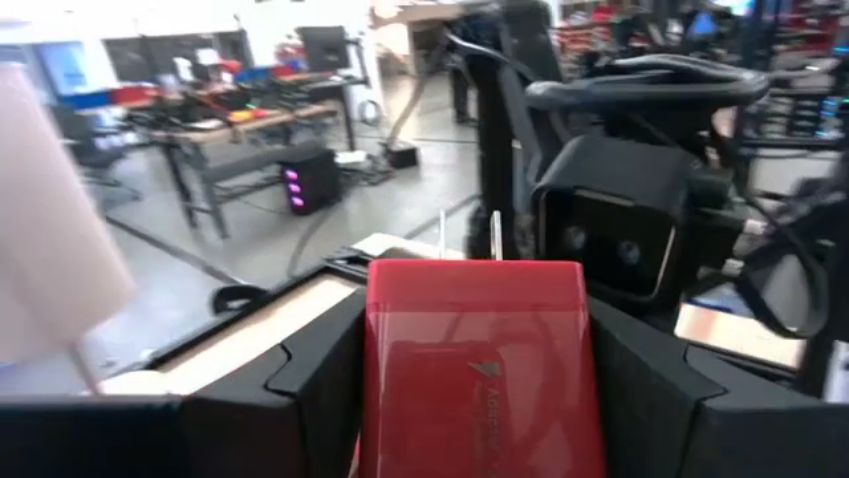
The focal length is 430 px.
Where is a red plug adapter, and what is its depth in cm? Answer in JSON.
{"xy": [482, 405], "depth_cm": 7.9}
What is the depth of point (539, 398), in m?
0.079
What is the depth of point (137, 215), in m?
3.853
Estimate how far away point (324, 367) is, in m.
0.069
